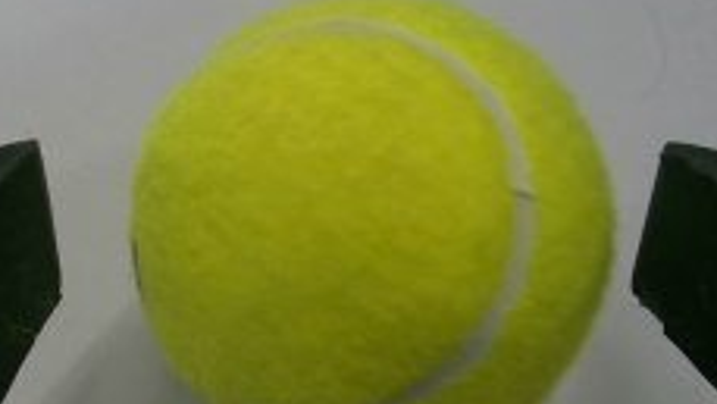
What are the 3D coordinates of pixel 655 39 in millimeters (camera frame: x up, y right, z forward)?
(42, 76, 184)

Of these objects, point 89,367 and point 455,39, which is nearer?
point 455,39

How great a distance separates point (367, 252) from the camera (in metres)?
0.069

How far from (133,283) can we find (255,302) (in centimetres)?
6.2

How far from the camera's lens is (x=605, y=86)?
0.566ft

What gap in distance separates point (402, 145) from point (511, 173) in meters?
0.012

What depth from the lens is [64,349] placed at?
117 mm

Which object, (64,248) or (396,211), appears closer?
(396,211)

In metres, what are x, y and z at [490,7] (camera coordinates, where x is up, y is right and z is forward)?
(0.050, 0.033, 0.181)

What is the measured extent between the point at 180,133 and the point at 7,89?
0.088 m

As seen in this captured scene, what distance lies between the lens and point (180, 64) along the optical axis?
0.155m

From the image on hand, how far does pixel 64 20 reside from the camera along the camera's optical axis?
0.513 ft

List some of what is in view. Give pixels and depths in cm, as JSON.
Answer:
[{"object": "ball", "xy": [371, 227], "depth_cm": 6.9}]

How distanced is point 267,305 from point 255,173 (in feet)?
0.046

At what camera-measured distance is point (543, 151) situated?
7.6 centimetres

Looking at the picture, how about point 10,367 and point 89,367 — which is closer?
point 10,367

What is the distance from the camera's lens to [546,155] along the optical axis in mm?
76

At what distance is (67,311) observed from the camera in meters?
0.120
